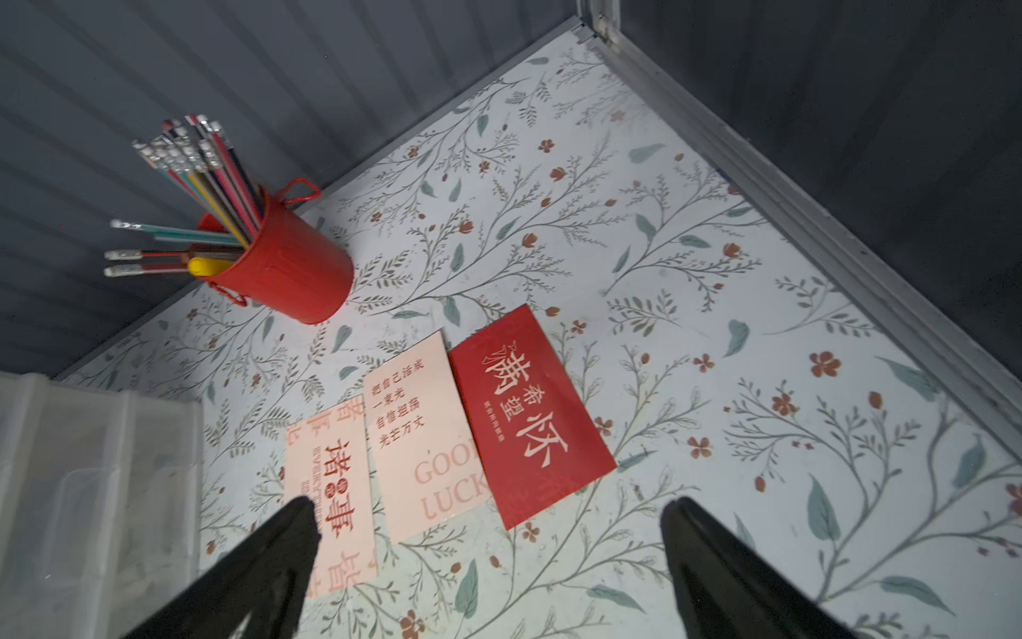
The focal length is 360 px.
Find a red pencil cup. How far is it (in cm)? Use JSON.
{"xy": [293, 271], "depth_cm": 34.2}
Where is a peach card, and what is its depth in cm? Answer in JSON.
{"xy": [431, 475], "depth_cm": 29.6}
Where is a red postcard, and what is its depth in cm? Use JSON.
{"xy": [544, 453], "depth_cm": 27.1}
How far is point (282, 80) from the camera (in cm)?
40.4
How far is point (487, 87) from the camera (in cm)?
45.2
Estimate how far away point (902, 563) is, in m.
0.191
